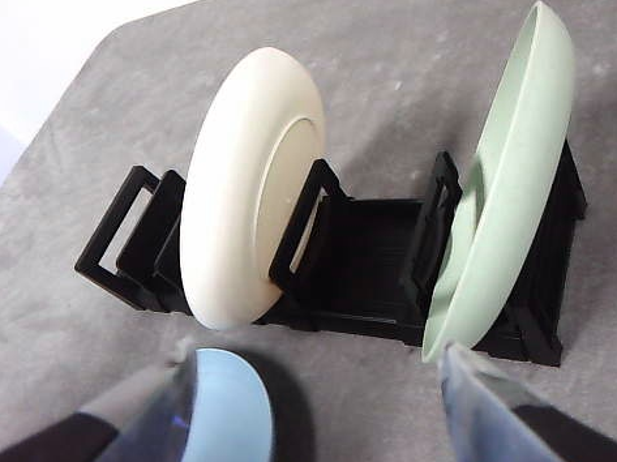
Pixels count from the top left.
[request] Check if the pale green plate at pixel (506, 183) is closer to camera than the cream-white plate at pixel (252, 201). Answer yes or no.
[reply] Yes
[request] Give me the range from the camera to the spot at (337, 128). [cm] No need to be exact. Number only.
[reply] 58
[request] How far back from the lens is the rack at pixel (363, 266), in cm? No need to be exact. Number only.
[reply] 46
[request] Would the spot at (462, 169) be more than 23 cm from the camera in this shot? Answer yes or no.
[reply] Yes
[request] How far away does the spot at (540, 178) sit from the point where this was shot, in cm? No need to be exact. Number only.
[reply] 25
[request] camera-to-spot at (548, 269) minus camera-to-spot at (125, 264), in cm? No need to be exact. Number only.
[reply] -18
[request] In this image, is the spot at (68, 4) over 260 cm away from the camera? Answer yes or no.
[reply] No
